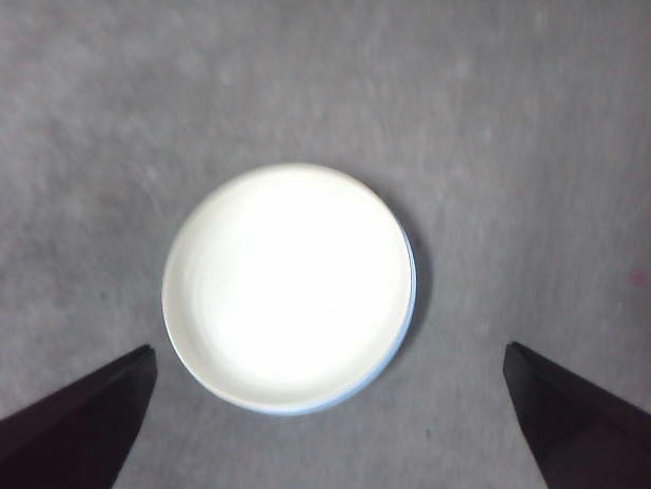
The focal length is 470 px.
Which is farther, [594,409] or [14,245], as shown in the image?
[14,245]

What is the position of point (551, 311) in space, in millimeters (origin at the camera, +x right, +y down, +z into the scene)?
(165, 49, 346)

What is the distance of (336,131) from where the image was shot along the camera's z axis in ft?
1.493

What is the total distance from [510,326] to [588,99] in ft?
0.672

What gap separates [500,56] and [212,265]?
323mm

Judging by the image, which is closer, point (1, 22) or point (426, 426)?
point (426, 426)

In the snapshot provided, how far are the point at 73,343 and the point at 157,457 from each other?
141 millimetres

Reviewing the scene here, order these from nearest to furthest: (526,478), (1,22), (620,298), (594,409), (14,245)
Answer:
(594,409) → (526,478) → (620,298) → (14,245) → (1,22)

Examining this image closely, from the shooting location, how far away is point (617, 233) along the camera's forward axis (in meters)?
0.353

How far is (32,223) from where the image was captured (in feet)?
1.689

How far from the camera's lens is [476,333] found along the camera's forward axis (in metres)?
0.356

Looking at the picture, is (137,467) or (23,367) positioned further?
(23,367)

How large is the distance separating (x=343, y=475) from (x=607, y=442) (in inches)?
11.74

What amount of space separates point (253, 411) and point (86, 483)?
30.0cm

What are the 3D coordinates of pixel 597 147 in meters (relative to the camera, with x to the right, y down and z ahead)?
(0.218, -0.078, 0.380)

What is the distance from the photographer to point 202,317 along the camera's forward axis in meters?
0.407

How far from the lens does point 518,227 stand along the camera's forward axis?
14.76 inches

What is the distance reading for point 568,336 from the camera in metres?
0.337

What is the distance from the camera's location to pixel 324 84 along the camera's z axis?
479 millimetres

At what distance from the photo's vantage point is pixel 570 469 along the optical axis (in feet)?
0.308

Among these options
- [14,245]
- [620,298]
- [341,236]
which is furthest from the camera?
[14,245]

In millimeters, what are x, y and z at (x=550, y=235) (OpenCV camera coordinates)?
(173, -7, 366)

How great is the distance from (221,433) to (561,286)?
286 millimetres
